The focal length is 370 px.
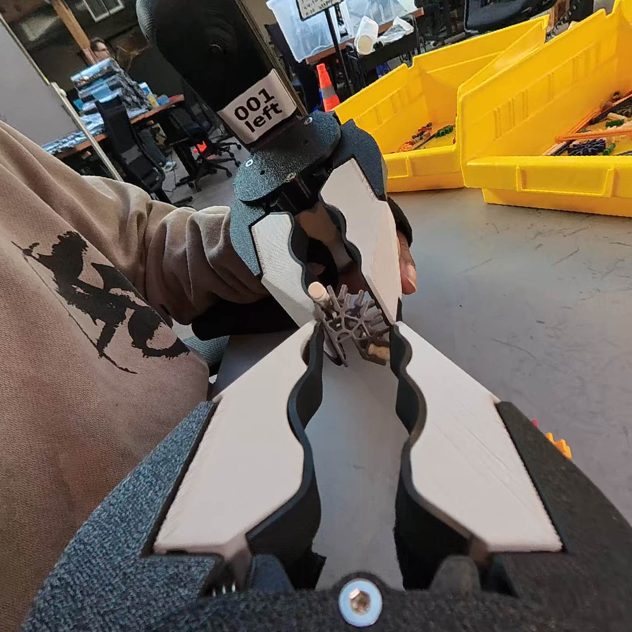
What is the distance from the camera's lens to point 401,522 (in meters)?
0.070

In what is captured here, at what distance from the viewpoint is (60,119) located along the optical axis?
2663mm

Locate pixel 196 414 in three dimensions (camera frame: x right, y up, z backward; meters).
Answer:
(-0.028, -0.025, -0.092)

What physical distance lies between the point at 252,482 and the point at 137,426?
0.200 metres

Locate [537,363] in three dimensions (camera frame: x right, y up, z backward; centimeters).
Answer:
(13.9, -3.1, -21.5)

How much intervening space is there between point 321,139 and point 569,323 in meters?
0.192

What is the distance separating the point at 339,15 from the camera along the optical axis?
2.539m

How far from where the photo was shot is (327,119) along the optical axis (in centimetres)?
23.2

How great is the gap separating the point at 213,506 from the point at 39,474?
180 millimetres

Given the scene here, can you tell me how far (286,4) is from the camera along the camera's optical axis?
99.39 inches

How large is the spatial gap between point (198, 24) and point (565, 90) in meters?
0.421

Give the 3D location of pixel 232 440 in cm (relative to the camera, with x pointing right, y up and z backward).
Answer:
(-1.8, -2.9, -8.3)

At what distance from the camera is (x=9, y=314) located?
0.757 ft

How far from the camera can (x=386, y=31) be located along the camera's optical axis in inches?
94.37

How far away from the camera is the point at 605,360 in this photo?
0.646 ft

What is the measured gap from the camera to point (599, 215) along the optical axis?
30.7 centimetres
